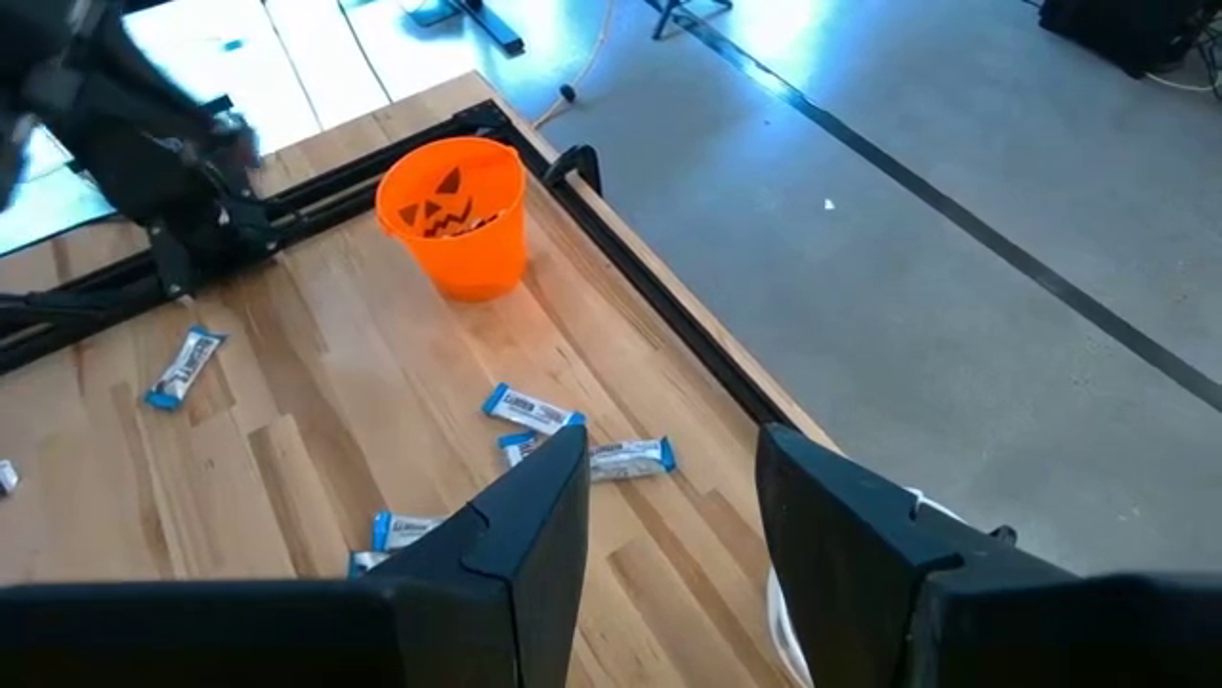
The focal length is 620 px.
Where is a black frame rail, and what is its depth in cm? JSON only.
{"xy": [121, 289], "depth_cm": 67.6}
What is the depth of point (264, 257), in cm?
71.2
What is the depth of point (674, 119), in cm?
220.3
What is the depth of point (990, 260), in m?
1.78
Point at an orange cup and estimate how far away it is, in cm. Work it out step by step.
Pixel: (451, 190)
Opposite edges: (448, 140), (452, 297)
Span in pixels = sqrt((452 - 448)^2 + (297 - 140)^2) = 157 px
Physical span: about 16.6 cm
Depth = focal length * physical span / span in pixels = 620 * 16.6 / 157 = 65.6 cm
